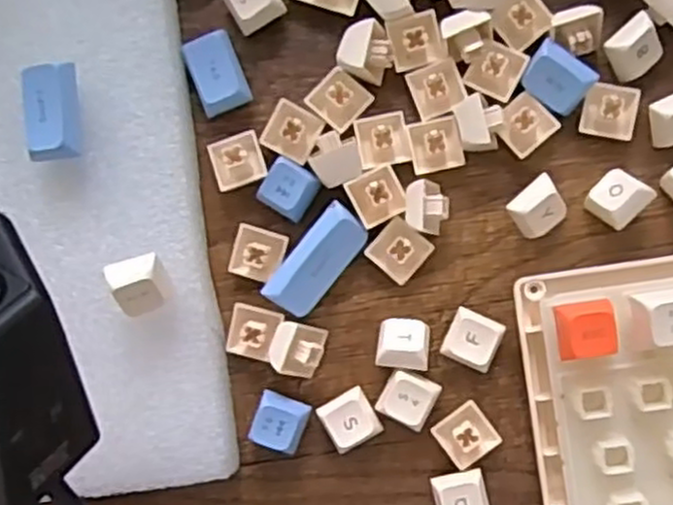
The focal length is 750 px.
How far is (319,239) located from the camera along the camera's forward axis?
261mm

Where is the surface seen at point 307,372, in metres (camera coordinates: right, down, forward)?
(-0.010, 0.042, 0.263)

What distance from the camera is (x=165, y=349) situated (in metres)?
0.26

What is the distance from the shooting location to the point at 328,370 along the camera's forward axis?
0.893 ft

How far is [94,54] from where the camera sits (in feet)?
0.87

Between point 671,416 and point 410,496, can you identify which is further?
point 410,496

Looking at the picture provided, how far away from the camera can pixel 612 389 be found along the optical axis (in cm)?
24.1

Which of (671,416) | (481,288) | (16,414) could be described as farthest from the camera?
(481,288)

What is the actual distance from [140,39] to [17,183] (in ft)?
0.21

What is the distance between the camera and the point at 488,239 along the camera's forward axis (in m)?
0.27

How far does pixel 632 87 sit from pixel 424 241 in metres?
0.09

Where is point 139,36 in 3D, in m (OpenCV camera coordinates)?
(-0.067, -0.074, 0.264)

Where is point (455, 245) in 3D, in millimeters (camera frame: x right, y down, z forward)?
(43, -3, 270)

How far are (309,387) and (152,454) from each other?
5.8 centimetres

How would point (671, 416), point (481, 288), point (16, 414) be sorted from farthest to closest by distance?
point (481, 288), point (671, 416), point (16, 414)

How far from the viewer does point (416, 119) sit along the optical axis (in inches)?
10.66

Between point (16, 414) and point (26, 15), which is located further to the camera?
point (26, 15)

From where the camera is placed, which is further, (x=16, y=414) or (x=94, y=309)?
(x=94, y=309)

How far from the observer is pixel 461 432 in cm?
25.7

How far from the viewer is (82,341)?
0.26m

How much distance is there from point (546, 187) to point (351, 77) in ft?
0.26

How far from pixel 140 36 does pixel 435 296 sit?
13.7 cm
